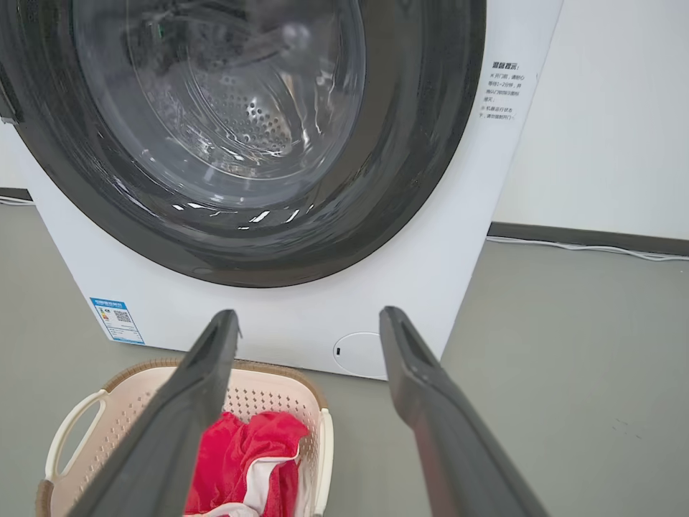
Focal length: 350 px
Need to know if the spot at x=324, y=151 is further from the camera than the spot at x=7, y=326.
Answer:
no
Need to know if the spot at x=680, y=181 is further from the camera than the spot at x=167, y=286.
Answer:
yes
Need to know if the spot at x=90, y=268 is further from the camera than the spot at x=639, y=295.
Answer:
no
The spot at x=461, y=234 is how far from the camera?
Answer:
~41.8 cm
Estimate the true distance between the spot at x=639, y=295 and the spot at x=680, y=181.
Answer:
~27.1 cm
What's the straight distance from the spot at x=461, y=234 over to the spot at x=90, y=268?
Answer:
~54.7 cm
